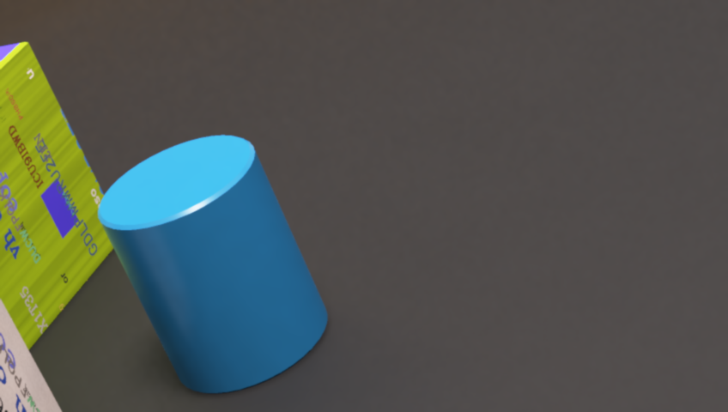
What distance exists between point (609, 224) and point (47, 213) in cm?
23.1

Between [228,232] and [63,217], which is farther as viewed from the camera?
[63,217]

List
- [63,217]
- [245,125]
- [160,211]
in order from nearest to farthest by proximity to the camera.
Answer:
[160,211], [63,217], [245,125]

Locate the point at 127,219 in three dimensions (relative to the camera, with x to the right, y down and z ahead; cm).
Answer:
(-7.8, 0.4, 59.7)

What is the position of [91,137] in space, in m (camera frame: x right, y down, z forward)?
(-0.132, -0.033, 0.873)

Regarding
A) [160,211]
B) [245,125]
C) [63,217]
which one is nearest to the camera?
[160,211]

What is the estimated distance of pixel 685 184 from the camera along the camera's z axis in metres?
0.629

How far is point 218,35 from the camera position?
93.2 cm

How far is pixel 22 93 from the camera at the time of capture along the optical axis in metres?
0.713

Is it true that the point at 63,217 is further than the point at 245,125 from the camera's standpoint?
No

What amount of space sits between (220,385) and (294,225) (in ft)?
0.363

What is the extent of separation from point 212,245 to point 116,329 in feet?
0.373

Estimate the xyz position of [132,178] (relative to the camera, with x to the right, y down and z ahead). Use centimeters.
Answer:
(-8.0, -0.9, 62.4)

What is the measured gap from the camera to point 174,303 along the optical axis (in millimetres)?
603

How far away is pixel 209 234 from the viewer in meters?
0.591

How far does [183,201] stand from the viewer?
23.35 inches

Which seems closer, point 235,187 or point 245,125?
point 235,187

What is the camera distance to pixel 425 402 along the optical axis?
571 mm

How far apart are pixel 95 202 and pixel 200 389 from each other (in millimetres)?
149

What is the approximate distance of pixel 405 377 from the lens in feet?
1.929

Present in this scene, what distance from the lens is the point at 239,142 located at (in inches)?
24.32

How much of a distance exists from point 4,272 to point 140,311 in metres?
0.054

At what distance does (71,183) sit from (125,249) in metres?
0.142
